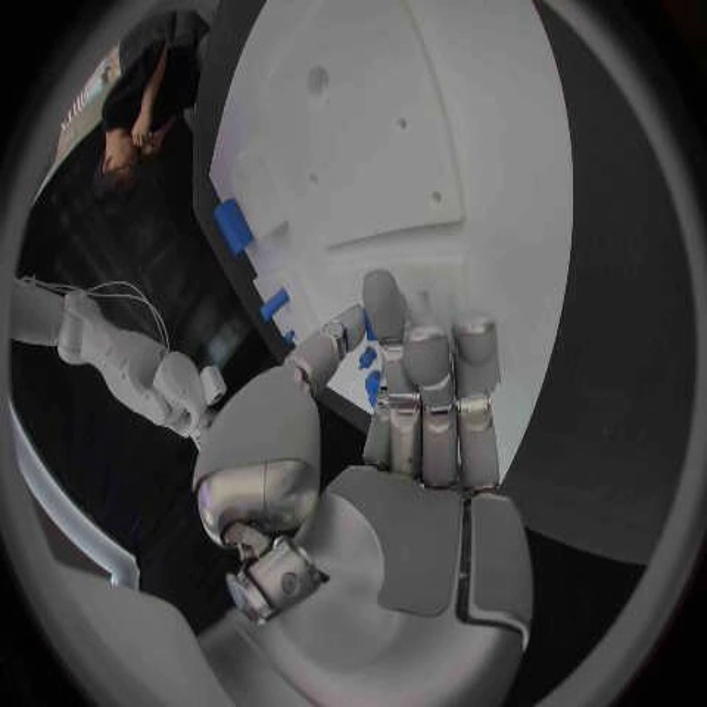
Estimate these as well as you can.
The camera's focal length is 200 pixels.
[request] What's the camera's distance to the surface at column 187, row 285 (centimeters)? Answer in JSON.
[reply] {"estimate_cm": 53.0}
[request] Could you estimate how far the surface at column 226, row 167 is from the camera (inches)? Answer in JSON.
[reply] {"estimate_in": 7.0}
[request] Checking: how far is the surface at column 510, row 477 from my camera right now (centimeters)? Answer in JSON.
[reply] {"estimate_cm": 16.8}
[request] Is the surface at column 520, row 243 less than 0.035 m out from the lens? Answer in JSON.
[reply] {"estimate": false}
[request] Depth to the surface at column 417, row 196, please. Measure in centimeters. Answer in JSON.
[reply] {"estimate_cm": 8.0}
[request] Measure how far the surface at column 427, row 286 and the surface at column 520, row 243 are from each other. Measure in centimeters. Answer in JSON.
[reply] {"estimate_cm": 5.2}
